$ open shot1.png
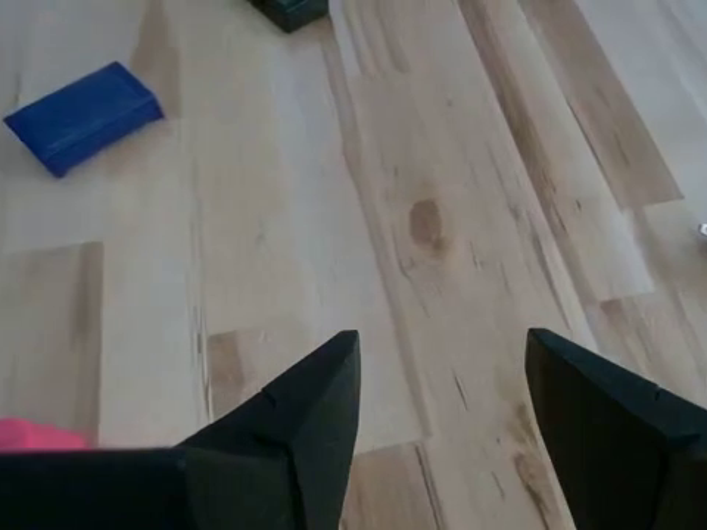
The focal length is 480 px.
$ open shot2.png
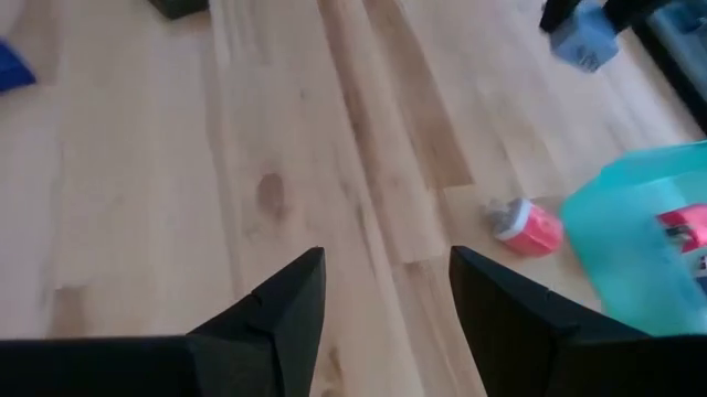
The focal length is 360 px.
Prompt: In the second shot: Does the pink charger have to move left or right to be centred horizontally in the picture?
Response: Left

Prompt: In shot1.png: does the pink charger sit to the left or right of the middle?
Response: Left

